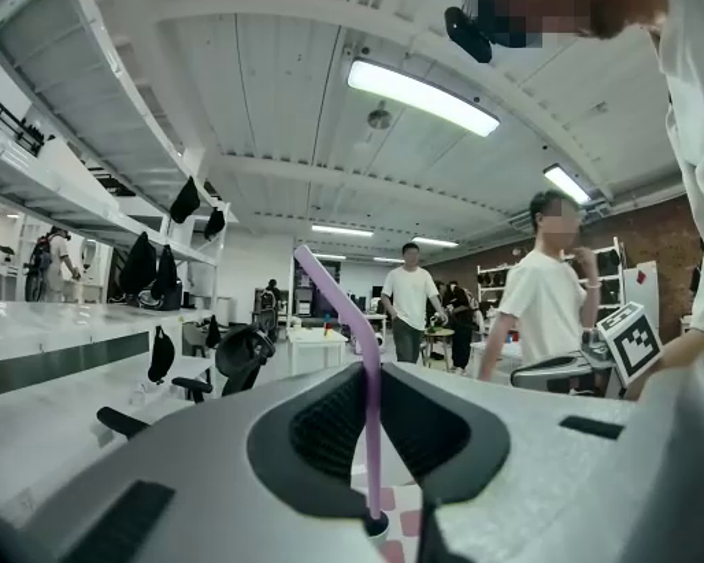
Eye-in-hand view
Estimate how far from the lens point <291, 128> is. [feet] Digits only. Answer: 5.8
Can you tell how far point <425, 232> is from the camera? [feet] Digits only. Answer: 15.1
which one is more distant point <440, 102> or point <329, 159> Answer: point <329, 159>
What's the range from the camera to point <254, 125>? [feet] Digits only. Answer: 5.6
